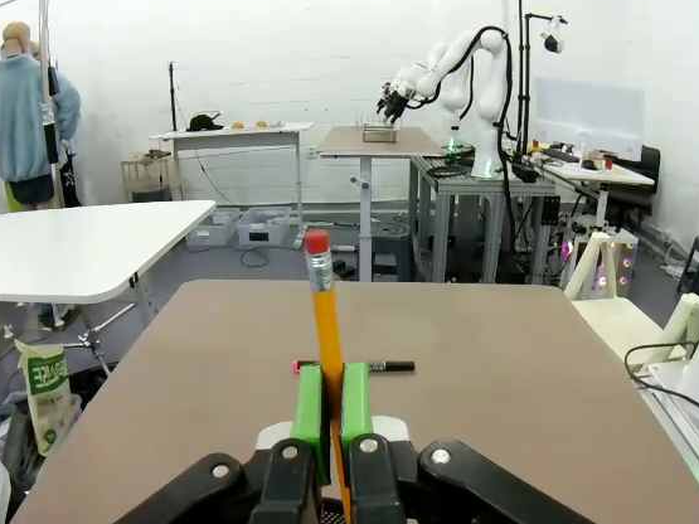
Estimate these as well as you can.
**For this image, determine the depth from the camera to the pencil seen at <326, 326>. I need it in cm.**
14.5 centimeters

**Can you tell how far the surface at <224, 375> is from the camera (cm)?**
47.6 centimeters

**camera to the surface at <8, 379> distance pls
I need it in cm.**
176.2 centimeters

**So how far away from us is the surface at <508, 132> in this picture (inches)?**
111.6 inches

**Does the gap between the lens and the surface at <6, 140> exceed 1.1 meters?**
yes

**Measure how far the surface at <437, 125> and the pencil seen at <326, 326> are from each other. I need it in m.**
3.900 meters

